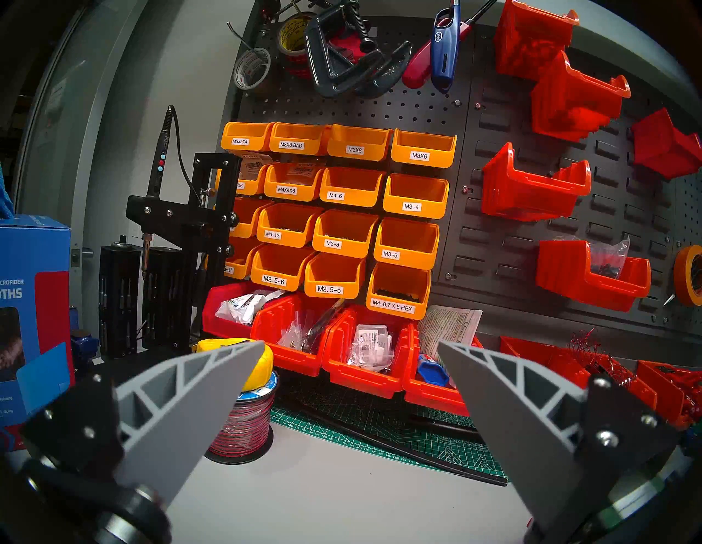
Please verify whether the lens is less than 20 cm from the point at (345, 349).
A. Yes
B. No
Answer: B
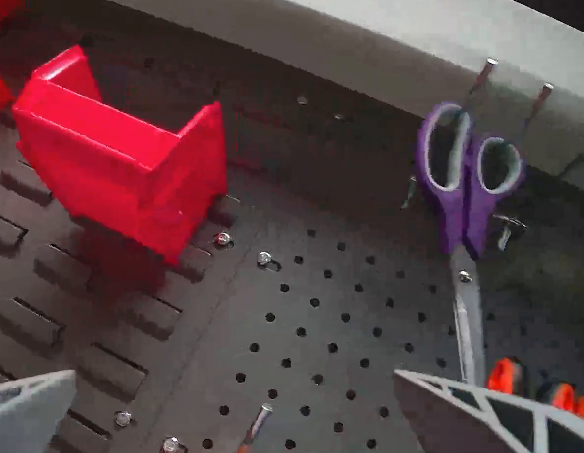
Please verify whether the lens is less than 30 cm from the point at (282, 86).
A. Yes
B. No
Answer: B
